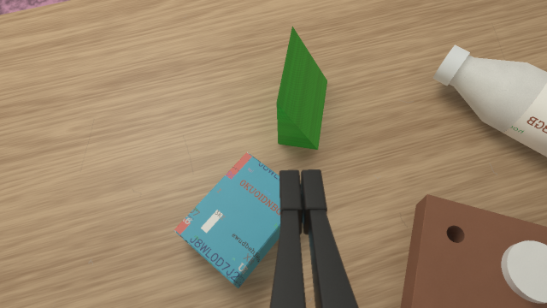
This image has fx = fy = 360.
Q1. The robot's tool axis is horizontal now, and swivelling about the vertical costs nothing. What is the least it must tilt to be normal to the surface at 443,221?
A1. around 90 deg

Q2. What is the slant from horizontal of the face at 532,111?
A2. around 50 deg

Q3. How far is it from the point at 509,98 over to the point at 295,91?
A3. around 15.4 centimeters

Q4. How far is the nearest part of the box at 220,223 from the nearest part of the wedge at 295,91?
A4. around 3.1 centimeters

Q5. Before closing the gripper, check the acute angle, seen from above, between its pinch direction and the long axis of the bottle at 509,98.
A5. around 39 deg

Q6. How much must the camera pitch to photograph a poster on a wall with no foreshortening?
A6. around 64 deg

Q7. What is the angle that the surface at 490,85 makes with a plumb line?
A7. around 41 deg

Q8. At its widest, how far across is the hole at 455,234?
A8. around 1.1 centimeters

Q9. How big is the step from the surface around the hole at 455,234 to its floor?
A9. around 1.7 centimeters

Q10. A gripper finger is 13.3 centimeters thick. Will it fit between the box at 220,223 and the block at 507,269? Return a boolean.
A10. false

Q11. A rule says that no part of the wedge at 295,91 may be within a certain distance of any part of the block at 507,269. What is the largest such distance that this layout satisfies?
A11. around 8.5 centimeters

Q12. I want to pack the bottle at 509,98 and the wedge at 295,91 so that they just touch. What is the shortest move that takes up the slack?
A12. around 8.7 centimeters

